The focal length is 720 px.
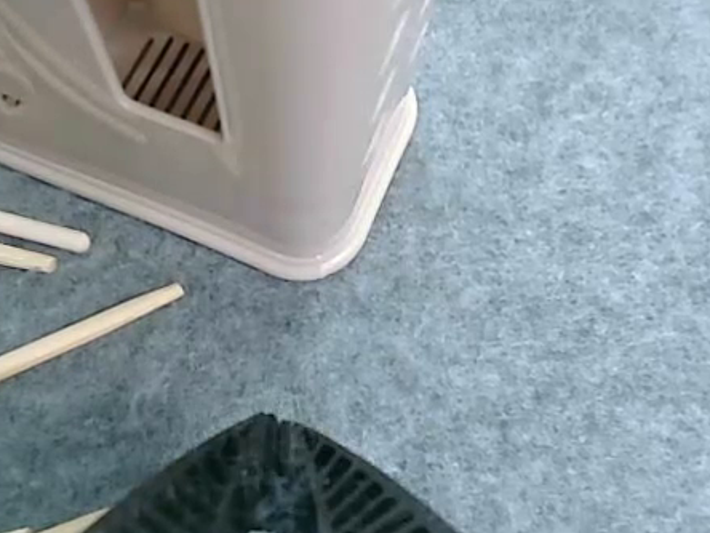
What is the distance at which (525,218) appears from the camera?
0.646 feet

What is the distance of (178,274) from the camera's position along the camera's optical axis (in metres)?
0.18

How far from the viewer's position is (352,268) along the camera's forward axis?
0.617 ft

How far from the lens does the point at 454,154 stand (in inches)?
7.96

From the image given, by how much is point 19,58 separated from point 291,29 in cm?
6.6

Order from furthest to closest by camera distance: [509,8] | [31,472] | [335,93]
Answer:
[509,8] → [31,472] → [335,93]

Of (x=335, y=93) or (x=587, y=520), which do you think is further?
(x=587, y=520)

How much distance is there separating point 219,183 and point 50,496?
3.25 inches

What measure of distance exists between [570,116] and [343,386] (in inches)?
3.93

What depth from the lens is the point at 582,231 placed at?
19.7cm

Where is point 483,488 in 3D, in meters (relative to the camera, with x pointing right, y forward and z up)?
(0.030, 0.171, -0.052)

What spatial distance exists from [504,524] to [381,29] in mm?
114

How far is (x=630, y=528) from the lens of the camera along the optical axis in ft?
0.56

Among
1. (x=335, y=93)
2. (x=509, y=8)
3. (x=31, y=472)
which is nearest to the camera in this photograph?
(x=335, y=93)

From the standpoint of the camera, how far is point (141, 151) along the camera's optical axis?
0.15 metres

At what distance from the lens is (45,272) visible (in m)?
0.18

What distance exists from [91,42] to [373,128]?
5.4 centimetres

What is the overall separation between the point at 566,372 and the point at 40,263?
0.13 meters

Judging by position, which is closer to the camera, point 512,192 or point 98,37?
point 98,37

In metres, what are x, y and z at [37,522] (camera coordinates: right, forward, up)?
(-0.072, 0.161, -0.058)

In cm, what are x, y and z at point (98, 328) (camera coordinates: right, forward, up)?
(-6.3, 17.4, -1.5)

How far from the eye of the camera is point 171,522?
0.10 meters
